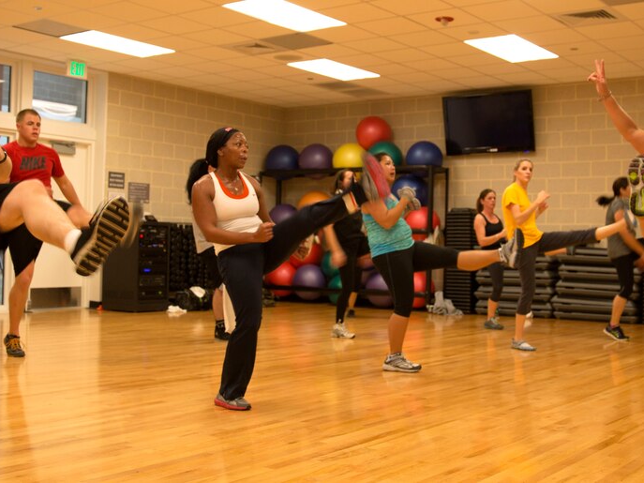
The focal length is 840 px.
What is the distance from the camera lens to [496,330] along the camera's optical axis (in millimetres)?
8829

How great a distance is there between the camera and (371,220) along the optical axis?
5.25m

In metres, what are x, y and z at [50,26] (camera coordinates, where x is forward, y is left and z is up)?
(8.59, 2.79, 2.21)

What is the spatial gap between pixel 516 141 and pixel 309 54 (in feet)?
11.0

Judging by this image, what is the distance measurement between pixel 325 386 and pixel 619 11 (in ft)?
16.0

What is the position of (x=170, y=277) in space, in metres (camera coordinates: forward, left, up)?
(10.62, 1.92, -0.45)

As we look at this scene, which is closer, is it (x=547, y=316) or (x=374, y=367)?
(x=374, y=367)

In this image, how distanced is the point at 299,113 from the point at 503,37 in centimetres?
524

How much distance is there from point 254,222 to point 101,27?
5.21m

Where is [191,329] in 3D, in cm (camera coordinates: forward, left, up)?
(819, 127, -86)

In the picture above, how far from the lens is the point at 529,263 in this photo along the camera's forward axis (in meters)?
6.99

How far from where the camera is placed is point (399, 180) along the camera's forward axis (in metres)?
11.7

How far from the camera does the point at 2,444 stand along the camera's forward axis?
3.34 meters

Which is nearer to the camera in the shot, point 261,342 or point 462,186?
point 261,342

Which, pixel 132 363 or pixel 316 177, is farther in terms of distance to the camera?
pixel 316 177

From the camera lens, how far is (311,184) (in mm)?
13124

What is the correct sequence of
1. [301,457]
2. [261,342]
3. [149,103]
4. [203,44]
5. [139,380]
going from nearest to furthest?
1. [301,457]
2. [139,380]
3. [261,342]
4. [203,44]
5. [149,103]

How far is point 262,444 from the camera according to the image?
3.46 metres

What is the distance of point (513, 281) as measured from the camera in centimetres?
1087

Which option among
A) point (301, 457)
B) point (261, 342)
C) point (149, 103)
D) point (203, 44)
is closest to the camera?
point (301, 457)

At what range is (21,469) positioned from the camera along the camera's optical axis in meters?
2.97

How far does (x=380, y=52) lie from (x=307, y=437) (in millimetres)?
6649

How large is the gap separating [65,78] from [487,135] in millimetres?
5626
